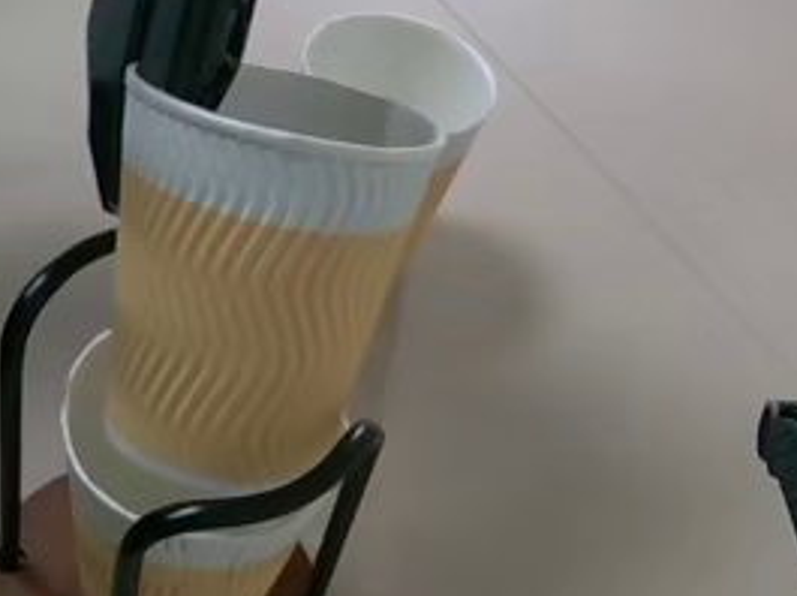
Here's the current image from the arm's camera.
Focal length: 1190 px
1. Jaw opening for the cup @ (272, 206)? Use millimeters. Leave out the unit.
58
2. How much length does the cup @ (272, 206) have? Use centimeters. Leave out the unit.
10.4
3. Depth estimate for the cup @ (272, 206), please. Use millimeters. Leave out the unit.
228
